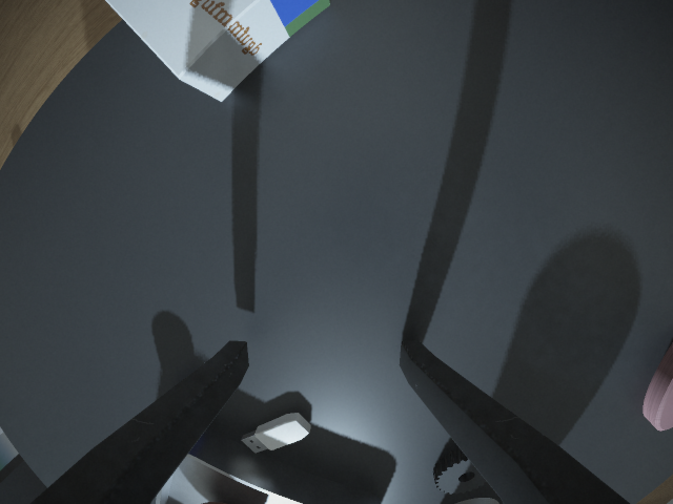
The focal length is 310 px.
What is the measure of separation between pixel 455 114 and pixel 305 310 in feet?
0.33

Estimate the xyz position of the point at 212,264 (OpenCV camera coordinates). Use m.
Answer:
(-0.054, 0.005, 0.128)

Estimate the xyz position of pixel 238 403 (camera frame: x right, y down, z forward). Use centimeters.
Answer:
(-5.1, 7.9, 14.3)

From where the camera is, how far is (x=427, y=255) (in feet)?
0.39

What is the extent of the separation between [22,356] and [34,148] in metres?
0.19

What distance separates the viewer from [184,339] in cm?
13.8

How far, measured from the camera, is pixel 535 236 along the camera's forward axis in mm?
114

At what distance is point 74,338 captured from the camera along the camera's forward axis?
149 millimetres

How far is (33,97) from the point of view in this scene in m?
0.84

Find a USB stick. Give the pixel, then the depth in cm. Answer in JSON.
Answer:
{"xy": [278, 433], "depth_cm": 13.6}

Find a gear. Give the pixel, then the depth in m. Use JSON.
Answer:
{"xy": [452, 473], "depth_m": 0.133}

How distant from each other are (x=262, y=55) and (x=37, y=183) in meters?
0.17

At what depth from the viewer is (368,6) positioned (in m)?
0.10

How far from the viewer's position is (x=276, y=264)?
0.12 metres

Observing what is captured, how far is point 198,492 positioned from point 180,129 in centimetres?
24.0

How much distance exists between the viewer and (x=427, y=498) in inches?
5.97

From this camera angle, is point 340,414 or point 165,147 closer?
point 165,147

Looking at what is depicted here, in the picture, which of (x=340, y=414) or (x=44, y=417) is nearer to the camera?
(x=340, y=414)

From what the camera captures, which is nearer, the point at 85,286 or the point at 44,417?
the point at 85,286
